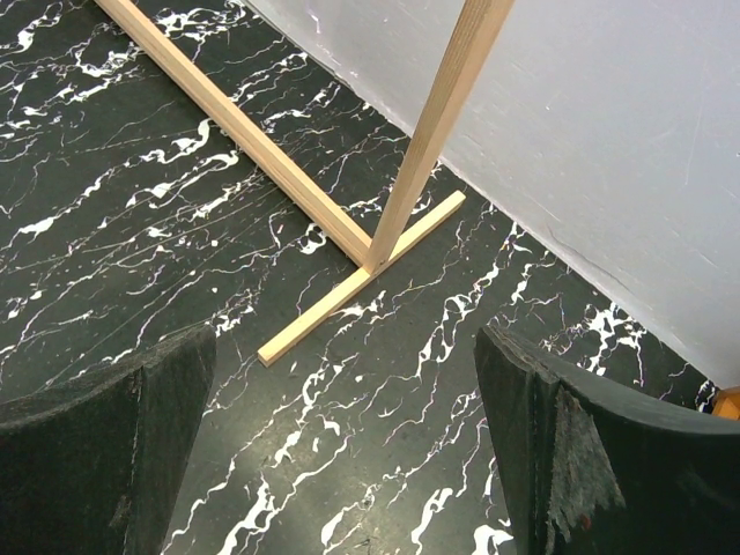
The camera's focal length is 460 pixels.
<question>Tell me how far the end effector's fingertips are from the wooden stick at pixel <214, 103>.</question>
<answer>15.8 in</answer>
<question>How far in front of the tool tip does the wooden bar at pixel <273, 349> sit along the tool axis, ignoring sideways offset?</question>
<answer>4.7 in</answer>
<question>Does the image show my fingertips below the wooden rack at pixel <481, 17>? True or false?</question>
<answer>true</answer>
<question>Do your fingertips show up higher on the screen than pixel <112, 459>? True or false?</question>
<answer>true</answer>
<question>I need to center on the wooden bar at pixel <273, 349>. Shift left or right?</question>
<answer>left</answer>
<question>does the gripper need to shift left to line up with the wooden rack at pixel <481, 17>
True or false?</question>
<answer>false</answer>
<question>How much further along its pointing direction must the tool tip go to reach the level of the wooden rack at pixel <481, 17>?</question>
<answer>5.0 in</answer>
